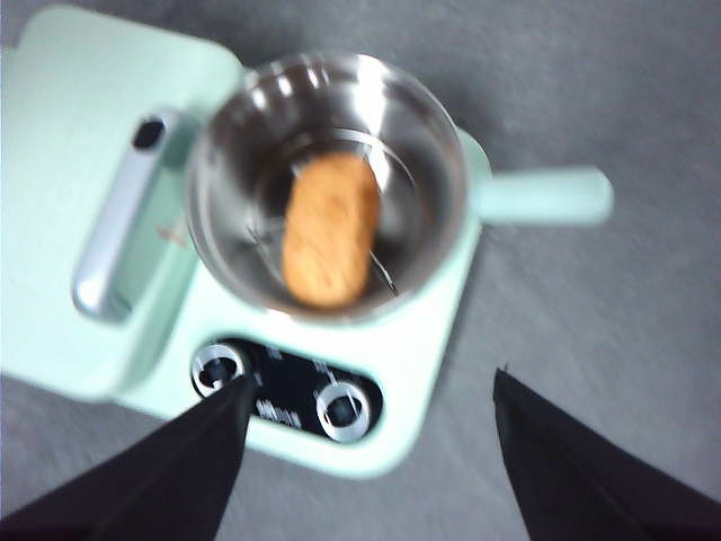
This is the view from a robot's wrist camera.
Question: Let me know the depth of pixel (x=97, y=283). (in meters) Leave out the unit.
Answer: 0.289

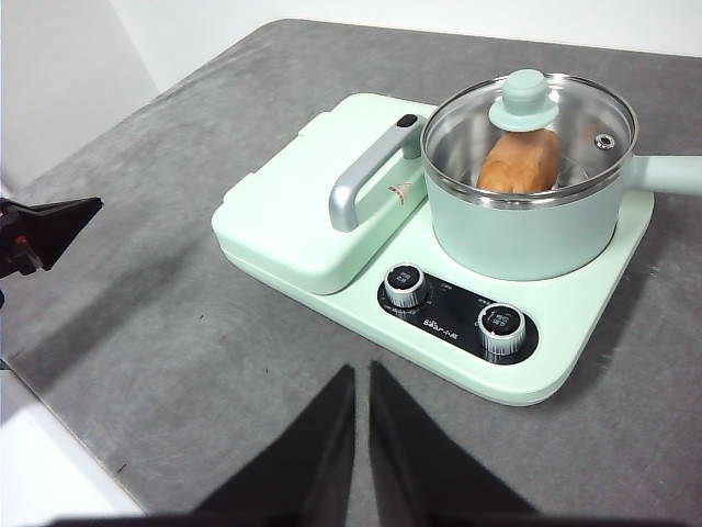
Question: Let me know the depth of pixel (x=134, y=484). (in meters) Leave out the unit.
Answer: 0.410

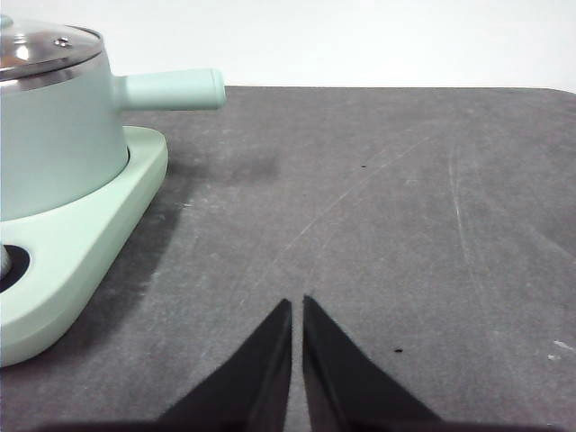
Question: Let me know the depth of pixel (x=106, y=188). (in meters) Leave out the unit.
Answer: 0.298

